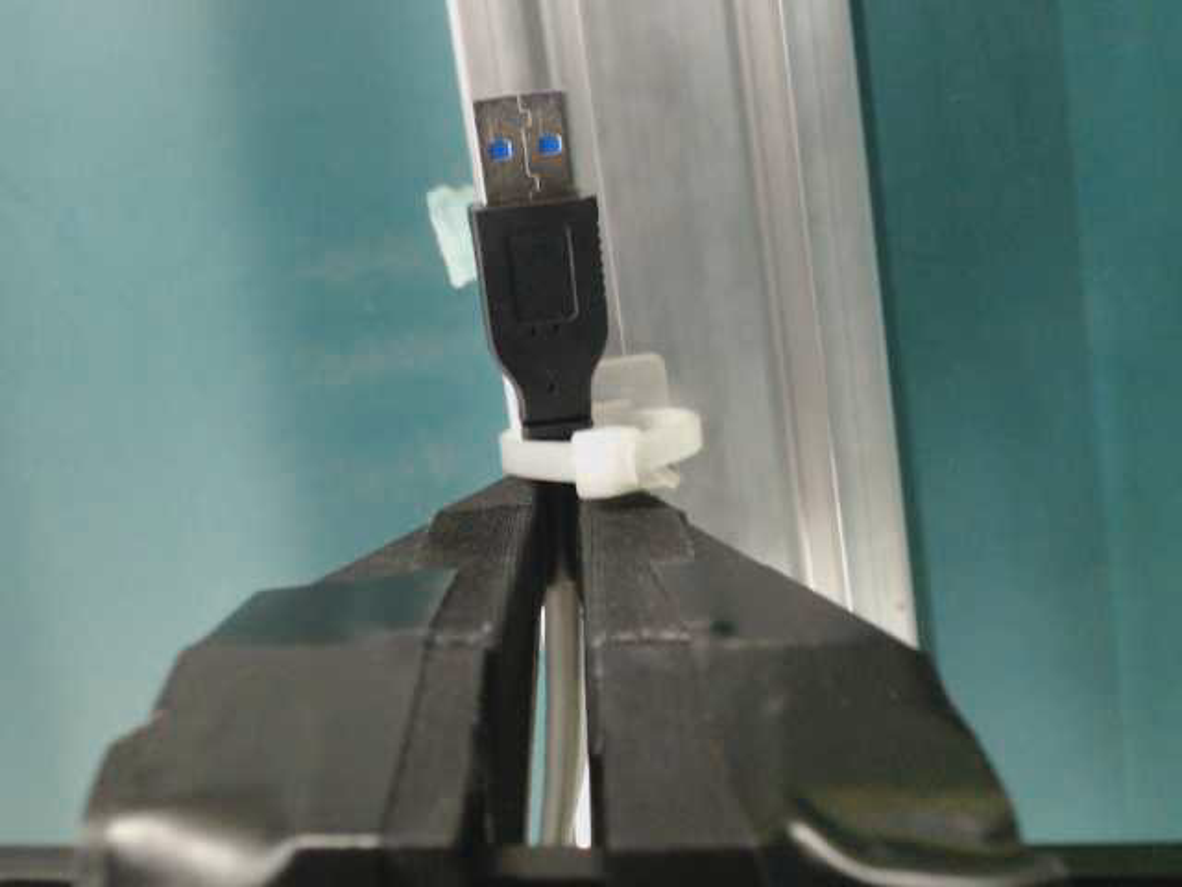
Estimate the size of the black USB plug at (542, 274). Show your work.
Real size ≈ 4.2 cm
Edges: (517, 97), (566, 437)
Size in pixels = √((566 - 517)² + (437 - 97)²) = 344 px
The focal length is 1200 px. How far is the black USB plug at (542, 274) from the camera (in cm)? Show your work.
Depth = focal length × real size / size in pixels = 1200 × 4.2 / 344 = 14.7 cm
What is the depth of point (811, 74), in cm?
18.3
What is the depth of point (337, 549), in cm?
21.8
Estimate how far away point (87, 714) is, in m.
0.221
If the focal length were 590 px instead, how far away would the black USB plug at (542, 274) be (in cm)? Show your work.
Depth = focal length × real size / size in pixels = 590 × 4.2 / 344 = 7.2 cm
